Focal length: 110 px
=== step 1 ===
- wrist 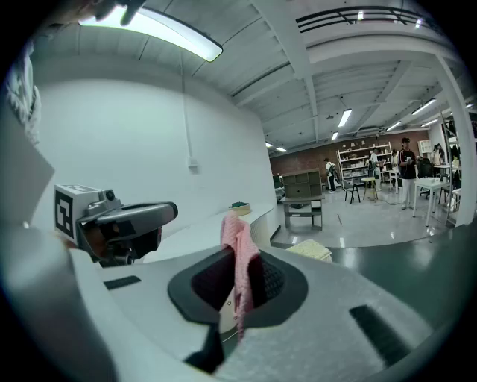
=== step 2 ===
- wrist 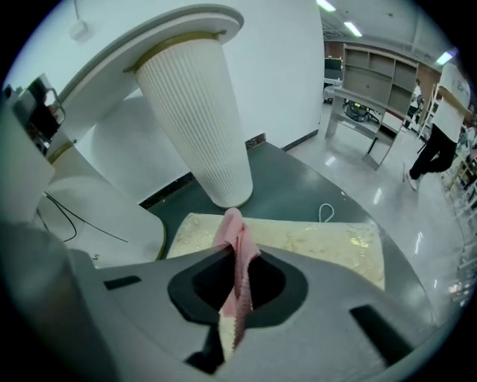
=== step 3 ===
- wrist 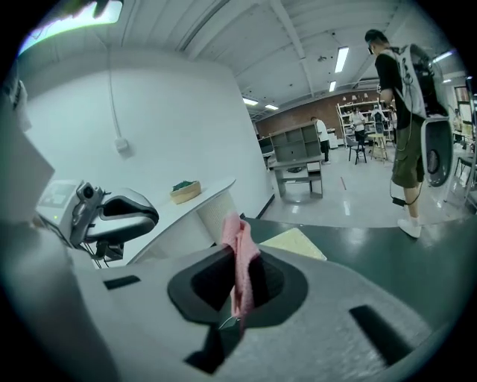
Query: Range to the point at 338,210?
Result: 1.38 meters
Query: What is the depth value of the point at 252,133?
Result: 1.95 meters
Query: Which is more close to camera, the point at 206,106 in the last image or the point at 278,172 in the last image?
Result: The point at 206,106 in the last image
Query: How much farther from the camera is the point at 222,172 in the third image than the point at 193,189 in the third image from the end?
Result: 0.32 meters
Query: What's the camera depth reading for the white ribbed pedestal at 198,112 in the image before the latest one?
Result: 0.26 meters
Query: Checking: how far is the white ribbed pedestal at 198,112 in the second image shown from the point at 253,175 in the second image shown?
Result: 0.60 meters
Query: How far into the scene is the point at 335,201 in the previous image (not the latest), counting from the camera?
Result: 0.54 meters
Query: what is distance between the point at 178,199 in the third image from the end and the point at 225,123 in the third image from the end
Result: 1.25 meters
